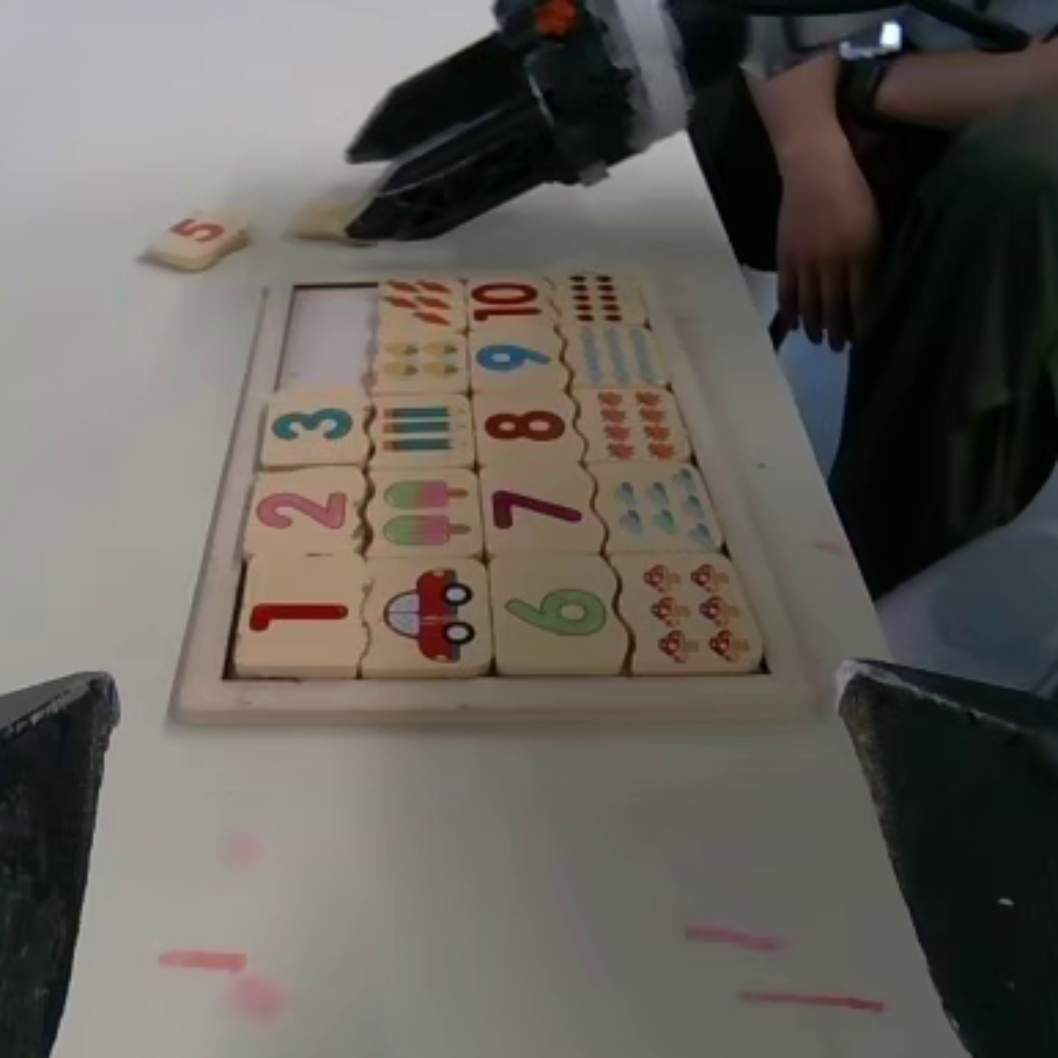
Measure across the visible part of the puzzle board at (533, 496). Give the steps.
True size ≈ 13.6 cm
Edge pixels: (217, 501), (744, 494)
Size in pixels = √((744 − 217)² + (501 − 494)²) = 527 px
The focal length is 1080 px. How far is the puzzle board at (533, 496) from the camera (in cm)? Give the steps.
Distance from the camera = focal length × true size ÷ size in pixels = 1080 × 13.6 ÷ 527 = 27.9 cm
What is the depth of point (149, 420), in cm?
31.7
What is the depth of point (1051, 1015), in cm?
7.1
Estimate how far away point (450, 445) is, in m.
0.295
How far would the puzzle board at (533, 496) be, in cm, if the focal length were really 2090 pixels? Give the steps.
Distance from the camera = focal length × true size ÷ size in pixels = 2090 × 13.6 ÷ 527 = 53.9 cm
